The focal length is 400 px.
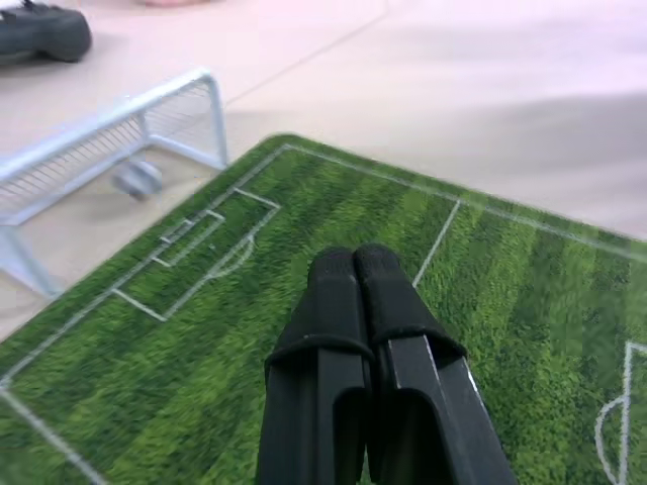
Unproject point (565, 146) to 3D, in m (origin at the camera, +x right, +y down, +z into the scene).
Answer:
(0.148, -0.060, 0.240)

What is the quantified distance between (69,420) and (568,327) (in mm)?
177

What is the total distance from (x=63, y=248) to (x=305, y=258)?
0.400ft

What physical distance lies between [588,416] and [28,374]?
190 mm

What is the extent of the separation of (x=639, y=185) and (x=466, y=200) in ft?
0.31

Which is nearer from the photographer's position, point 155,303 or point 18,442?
point 18,442

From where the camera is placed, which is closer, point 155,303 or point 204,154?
point 155,303

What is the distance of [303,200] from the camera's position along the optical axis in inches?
8.29

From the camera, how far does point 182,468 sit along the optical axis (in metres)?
0.12

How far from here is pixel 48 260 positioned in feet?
0.62

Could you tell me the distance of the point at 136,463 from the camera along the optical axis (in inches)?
4.69

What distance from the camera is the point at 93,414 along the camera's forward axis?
0.429 ft

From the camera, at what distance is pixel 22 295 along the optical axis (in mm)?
173

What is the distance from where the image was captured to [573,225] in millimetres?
185

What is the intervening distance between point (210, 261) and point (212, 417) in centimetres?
7.3

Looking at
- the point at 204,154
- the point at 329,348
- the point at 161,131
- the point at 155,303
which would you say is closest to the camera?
the point at 329,348

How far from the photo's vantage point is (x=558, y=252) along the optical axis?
174mm

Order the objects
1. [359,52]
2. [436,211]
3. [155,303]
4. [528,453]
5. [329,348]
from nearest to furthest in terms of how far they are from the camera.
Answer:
1. [329,348]
2. [528,453]
3. [155,303]
4. [436,211]
5. [359,52]

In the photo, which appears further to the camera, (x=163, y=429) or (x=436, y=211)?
(x=436, y=211)

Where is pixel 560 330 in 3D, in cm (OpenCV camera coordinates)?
(8.7, 3.2, 14.5)

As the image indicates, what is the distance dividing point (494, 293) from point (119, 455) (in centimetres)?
14.4

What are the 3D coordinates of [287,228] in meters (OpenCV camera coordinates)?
(-0.017, -0.008, 0.195)

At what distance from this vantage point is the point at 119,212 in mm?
214
